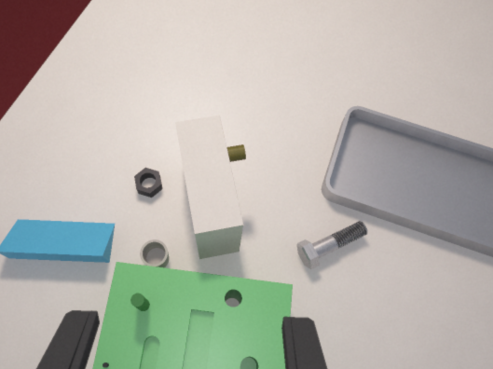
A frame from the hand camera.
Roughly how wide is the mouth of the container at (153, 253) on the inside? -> approximately 2.7 cm
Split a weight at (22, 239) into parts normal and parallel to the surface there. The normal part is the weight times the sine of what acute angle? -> approximately 55 deg
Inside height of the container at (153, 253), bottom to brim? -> approximately 2.3 cm
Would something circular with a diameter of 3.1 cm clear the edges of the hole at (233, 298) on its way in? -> no
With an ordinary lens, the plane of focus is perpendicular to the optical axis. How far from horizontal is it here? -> approximately 22 deg
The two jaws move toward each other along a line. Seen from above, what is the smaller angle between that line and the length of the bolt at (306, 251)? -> approximately 27 deg
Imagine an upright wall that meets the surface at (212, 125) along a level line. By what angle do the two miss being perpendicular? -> approximately 0 deg
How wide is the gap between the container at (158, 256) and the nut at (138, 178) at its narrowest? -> approximately 6.6 cm
